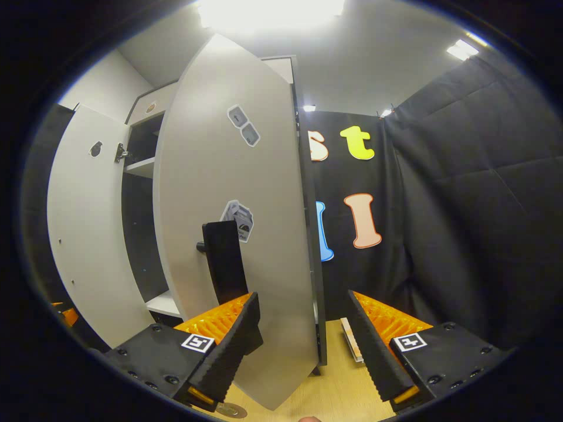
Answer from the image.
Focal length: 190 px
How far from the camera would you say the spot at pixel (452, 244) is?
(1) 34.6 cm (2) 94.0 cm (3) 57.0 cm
3
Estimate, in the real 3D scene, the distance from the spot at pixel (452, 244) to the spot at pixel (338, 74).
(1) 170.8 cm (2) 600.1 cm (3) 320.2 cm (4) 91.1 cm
1
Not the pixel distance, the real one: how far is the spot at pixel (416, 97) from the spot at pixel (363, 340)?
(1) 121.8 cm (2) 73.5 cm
1
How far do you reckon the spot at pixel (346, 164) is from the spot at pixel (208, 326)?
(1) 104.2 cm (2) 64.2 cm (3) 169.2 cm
1
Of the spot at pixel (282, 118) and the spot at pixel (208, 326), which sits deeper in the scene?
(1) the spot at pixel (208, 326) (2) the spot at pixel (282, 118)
2
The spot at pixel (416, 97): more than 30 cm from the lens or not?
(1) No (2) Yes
2
